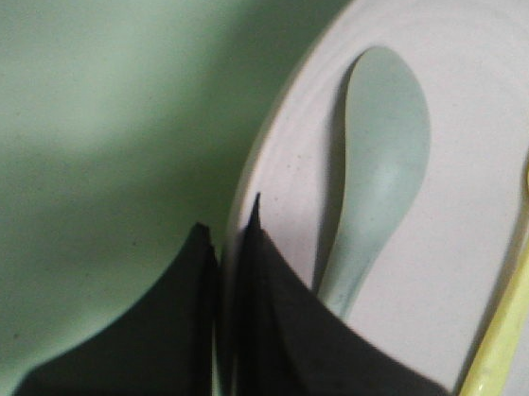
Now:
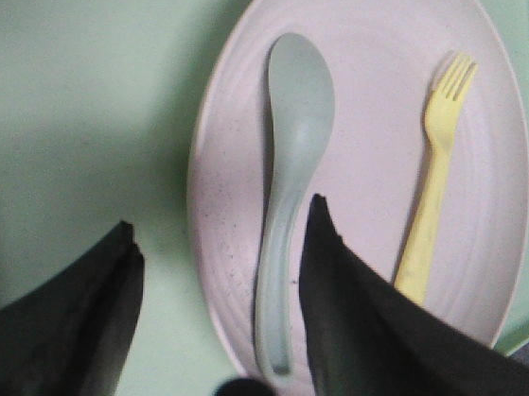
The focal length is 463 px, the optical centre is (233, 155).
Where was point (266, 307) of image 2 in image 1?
hidden
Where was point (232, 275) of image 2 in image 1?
hidden
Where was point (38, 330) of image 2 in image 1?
on the gripper
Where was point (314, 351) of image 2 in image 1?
on the gripper
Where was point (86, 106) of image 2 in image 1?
[31, 95]
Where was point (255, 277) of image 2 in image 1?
hidden
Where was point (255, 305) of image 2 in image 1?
hidden
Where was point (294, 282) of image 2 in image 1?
hidden
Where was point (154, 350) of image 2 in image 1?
hidden
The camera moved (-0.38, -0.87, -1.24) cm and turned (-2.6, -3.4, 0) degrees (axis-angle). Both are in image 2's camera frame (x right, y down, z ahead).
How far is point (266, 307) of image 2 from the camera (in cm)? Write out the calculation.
In image 1: hidden, so can't triangulate
Estimated depth: about 19.7 cm
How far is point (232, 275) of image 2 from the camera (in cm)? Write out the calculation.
In image 1: hidden, so can't triangulate
Estimated depth: about 19.3 cm
